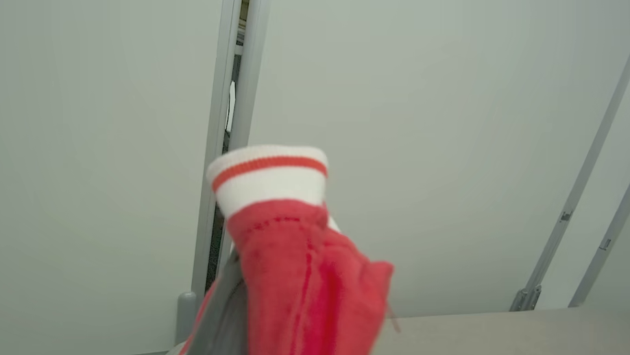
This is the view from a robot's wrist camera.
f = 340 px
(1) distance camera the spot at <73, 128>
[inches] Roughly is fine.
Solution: 19 in.
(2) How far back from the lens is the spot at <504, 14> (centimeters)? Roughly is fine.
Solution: Roughly 73 cm.
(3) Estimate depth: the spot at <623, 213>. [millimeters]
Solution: The camera is 944 mm from the spot at <623, 213>.
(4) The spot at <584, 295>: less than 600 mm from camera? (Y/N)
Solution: N
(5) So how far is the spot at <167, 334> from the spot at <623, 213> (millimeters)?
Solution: Best guess: 1205 mm.
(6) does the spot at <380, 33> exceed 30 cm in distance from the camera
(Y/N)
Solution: Y
